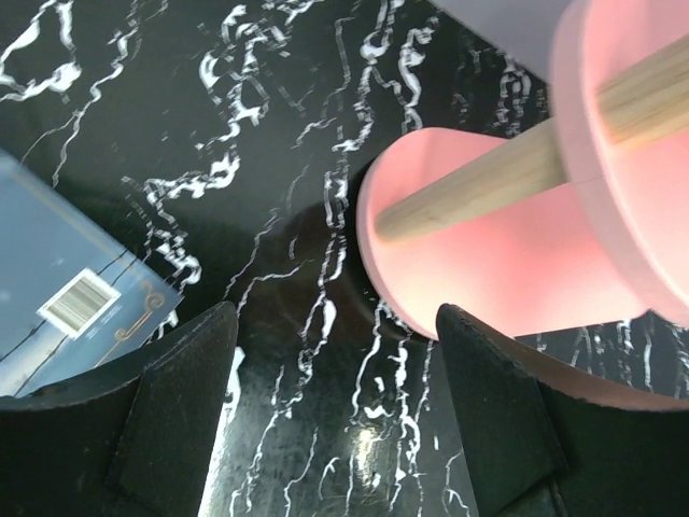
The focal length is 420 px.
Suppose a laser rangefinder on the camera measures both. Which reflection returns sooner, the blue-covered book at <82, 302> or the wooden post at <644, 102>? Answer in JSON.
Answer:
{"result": "the wooden post"}
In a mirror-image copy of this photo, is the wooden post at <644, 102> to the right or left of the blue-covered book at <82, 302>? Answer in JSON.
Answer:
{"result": "left"}
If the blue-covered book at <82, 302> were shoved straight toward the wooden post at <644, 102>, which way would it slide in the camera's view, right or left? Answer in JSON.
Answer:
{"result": "right"}
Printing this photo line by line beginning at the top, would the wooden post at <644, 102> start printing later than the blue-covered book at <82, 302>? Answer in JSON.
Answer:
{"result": "no"}
